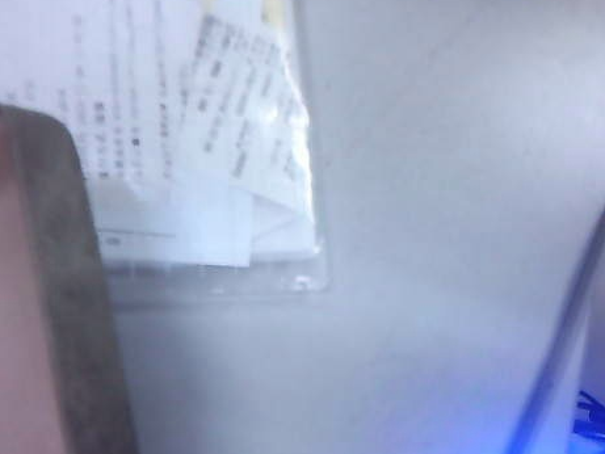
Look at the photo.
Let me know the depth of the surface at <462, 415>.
The surface at <462, 415> sits about 180 mm away.
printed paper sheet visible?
yep
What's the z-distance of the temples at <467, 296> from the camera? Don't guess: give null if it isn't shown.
null
